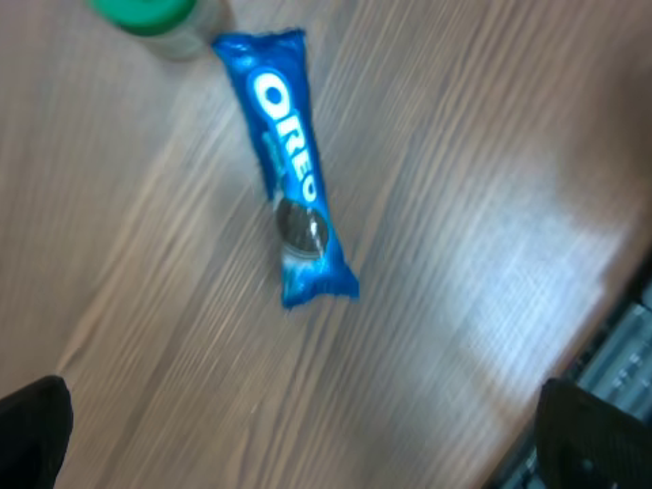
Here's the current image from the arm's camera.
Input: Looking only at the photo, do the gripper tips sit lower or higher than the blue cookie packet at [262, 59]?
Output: The gripper tips are lower in the photo.
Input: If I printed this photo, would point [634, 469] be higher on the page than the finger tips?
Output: No.
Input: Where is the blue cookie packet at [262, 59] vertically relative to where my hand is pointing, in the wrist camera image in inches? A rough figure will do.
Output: A correction of 2 inches up.
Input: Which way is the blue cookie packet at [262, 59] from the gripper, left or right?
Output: Pretty sure it's left.
